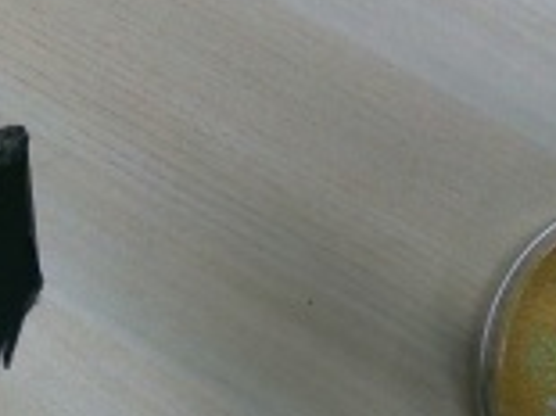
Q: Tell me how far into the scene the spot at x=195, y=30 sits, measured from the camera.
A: The spot at x=195, y=30 lies at roughly 17.2 cm from the camera.
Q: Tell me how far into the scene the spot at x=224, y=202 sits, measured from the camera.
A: The spot at x=224, y=202 lies at roughly 16.9 cm from the camera.
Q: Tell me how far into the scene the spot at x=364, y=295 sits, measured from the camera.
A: The spot at x=364, y=295 lies at roughly 16.7 cm from the camera.
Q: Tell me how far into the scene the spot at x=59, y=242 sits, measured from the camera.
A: The spot at x=59, y=242 lies at roughly 16.9 cm from the camera.
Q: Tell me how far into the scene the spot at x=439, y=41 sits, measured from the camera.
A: The spot at x=439, y=41 lies at roughly 17.1 cm from the camera.
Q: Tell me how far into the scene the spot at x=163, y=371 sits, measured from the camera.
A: The spot at x=163, y=371 lies at roughly 16.6 cm from the camera.
